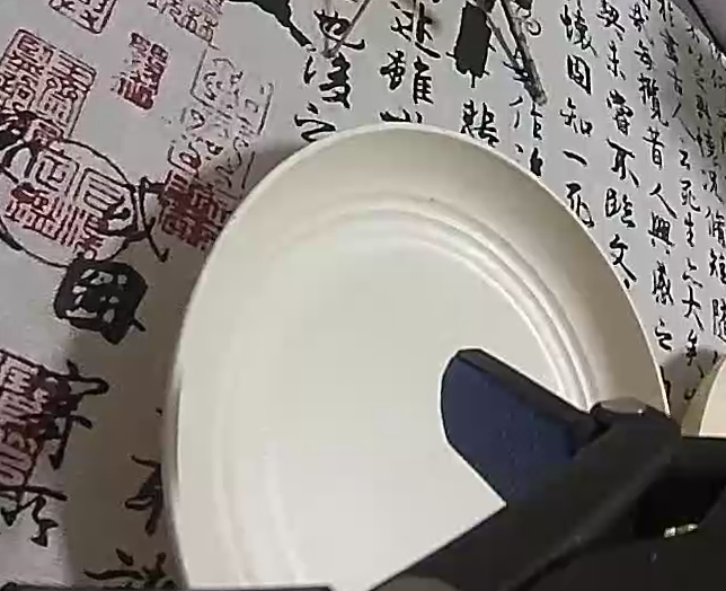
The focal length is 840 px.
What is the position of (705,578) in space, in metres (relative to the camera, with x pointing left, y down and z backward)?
(-0.032, 0.026, -0.069)

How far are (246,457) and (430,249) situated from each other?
102 mm

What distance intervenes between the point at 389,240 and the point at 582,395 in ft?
0.322

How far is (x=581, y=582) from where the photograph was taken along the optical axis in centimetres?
6.9

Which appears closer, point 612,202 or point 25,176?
point 25,176

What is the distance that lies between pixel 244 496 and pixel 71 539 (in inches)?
1.89

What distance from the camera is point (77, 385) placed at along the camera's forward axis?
19.6 centimetres

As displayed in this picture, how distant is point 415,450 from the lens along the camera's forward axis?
25.9cm

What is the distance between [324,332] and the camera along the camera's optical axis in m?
0.249

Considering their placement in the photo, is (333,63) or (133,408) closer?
(133,408)

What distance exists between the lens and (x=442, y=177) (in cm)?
27.2

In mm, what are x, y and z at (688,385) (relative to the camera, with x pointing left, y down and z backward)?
(-153, 46, -373)

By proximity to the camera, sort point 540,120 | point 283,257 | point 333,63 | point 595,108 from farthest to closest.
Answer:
point 595,108
point 540,120
point 333,63
point 283,257

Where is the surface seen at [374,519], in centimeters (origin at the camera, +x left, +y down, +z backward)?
(-0.5, 6.5, -24.2)

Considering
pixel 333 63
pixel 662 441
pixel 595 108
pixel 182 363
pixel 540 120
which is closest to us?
pixel 662 441

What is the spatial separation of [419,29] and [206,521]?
0.679 feet

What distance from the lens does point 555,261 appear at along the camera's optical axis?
11.88 inches

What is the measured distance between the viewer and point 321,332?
0.248m

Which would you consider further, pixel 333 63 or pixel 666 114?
pixel 666 114

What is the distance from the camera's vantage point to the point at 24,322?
0.192 meters

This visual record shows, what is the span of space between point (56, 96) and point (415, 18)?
0.528ft

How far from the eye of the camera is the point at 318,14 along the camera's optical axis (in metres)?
0.287
